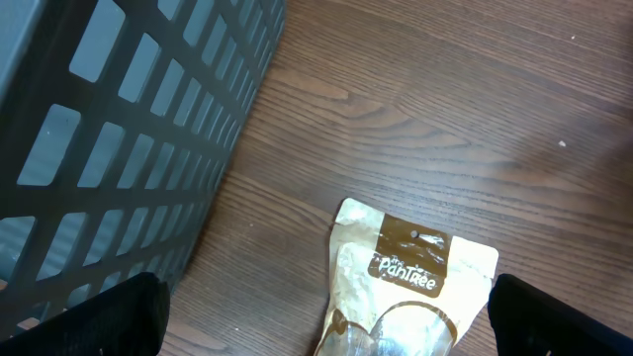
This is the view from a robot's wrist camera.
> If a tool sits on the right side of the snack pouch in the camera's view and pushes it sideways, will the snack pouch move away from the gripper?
No.
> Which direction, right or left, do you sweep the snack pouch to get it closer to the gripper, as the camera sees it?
Left.
